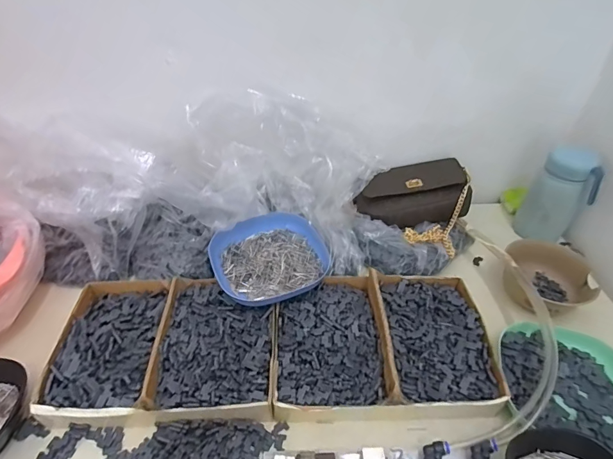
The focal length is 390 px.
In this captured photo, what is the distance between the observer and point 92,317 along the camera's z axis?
47.5 centimetres

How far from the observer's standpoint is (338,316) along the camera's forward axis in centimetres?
46.9

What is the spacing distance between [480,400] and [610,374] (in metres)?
0.18

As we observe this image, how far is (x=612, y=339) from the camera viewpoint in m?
0.51

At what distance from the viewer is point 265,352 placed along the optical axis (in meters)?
0.44

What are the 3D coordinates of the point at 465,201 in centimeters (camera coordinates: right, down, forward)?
(23.6, -4.1, 58.2)

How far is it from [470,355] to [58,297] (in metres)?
0.54

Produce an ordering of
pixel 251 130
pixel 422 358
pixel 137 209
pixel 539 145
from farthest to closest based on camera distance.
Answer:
pixel 539 145
pixel 251 130
pixel 137 209
pixel 422 358

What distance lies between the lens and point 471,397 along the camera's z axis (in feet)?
1.32

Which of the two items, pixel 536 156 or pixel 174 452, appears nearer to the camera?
pixel 174 452

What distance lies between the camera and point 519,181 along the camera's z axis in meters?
0.66

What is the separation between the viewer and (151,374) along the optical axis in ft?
1.29

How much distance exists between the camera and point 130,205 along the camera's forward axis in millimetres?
498

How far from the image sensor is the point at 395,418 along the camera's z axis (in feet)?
1.37

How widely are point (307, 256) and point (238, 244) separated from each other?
0.10 metres

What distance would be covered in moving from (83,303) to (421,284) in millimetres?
425

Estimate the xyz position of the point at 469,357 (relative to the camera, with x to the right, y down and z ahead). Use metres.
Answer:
(0.181, 0.142, 0.435)

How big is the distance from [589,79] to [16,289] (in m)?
0.80

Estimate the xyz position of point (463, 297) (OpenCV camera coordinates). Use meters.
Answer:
(0.200, 0.087, 0.498)

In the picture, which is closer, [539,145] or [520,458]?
[520,458]

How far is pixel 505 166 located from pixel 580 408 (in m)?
0.39

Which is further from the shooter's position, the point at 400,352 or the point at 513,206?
the point at 513,206

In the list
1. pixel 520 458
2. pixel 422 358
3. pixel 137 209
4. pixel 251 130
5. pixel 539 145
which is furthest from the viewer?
pixel 539 145
